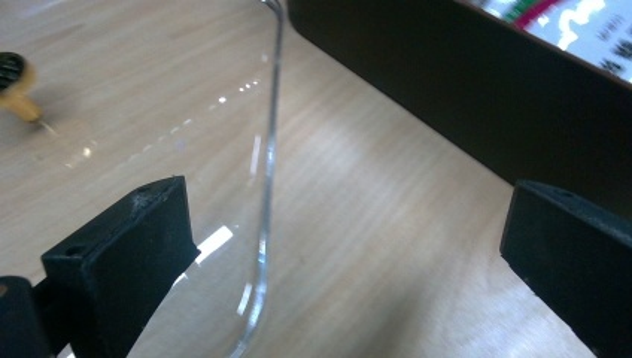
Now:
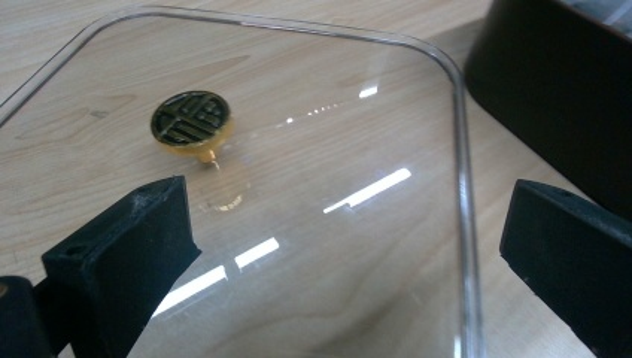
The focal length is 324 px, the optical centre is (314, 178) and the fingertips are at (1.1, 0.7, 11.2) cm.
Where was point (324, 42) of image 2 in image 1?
[159, 3]
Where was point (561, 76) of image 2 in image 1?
out of view
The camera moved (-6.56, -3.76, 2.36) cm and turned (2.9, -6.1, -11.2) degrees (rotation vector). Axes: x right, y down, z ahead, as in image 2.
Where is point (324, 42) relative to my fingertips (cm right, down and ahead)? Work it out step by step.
Same point in image 1: (159, 3)
Lens distortion: small
Without the rotation = (159, 3) rotated by (-2.9, 6.1, 11.2) degrees = (235, 8)
Parallax in x = 235 - 324 = -89 px
Pixels from centre = 235 - 314 = -79 px
Depth = (focal length * move right - pixels from centre * move ahead) / parallax = (324 * (-6.56) - (-79) * 2.36) / (-89) = (-2125.44 - (-186.44)) / (-89) = -1939 / (-89) = 21.8 cm
Right of the camera = (x - centre x) * depth / focal length = (324 - 314) * 21.8 / 324 = 0.7 cm
Down from the camera = (y - centre y) * depth / focal length = (42 - 178) * 21.8 / 324 = -9.2 cm
Offset = (right, down, depth) - fingertips = (0.7, -9.2, 21.8) - (1.1, 0.7, 11.2) = (-0.4, -9.9, 10.6) cm
Between the fingers? no
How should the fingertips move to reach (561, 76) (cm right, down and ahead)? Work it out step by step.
Same point in image 1: out of view, so can't triangulate
Depth by eye: about 14.1 cm
Right of the camera: about 10.9 cm
Down from the camera: about -4.5 cm
Offset = (right, down, depth) - fingertips = (10.9, -4.5, 14.1) - (1.1, 0.7, 11.2) = (9.8, -5.2, 2.9) cm
Between the fingers? no
